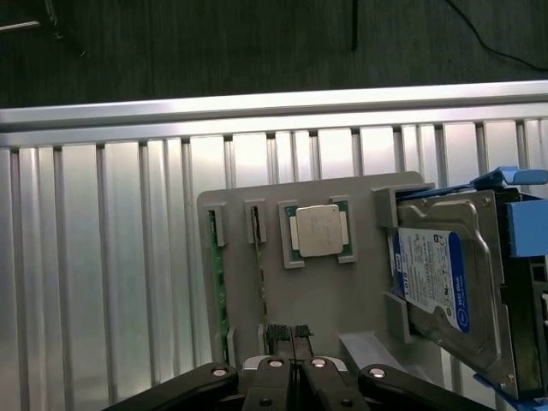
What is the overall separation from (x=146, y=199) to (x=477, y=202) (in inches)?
10.37

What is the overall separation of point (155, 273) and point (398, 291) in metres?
0.217

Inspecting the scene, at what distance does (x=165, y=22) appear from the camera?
3.830 ft

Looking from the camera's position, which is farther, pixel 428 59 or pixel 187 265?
pixel 428 59

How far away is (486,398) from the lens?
312mm

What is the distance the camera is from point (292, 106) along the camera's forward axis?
0.316 metres

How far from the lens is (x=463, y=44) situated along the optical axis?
1.209m

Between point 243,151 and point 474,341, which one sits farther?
point 243,151

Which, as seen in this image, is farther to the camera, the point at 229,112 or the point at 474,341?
the point at 229,112

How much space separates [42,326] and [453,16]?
1495 millimetres

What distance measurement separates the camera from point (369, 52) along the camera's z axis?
119.1 centimetres

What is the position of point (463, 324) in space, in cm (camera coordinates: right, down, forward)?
(11.1, 6.7, 19.4)

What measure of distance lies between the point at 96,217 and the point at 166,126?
10.6 centimetres

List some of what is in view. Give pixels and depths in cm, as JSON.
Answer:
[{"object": "blue-labelled hard drive", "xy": [437, 274], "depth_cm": 21.8}, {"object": "square silver processor chip", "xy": [318, 231], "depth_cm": 29.2}, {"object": "grey holder", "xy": [343, 300], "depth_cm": 30.4}]

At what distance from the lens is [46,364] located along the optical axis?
30.4cm

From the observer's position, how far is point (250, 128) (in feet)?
1.035

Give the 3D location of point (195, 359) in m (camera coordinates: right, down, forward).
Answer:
(-0.071, 0.137, 0.306)

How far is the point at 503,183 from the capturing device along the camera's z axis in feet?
0.531
